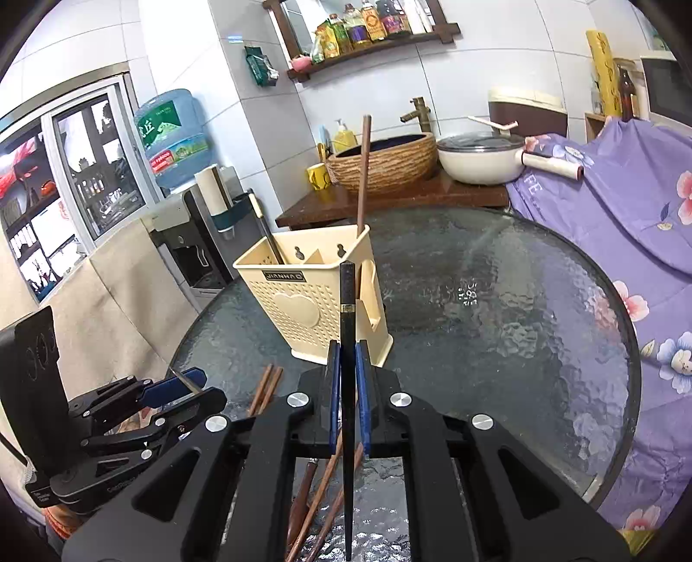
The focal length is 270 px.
Which is further off, the point at [402, 79] or the point at [484, 139]? Answer: The point at [402, 79] is further away.
What distance separates the point at [484, 139] from the point at [465, 451]? Answer: About 32.0 inches.
depth from camera for the point at [191, 349] Answer: Roughly 17.2 inches.
what depth is the point at [148, 276] at Answer: About 36.1 inches.
Estimate the distance between the camera and the point at [425, 429]. Answer: Maybe 2.5 inches.
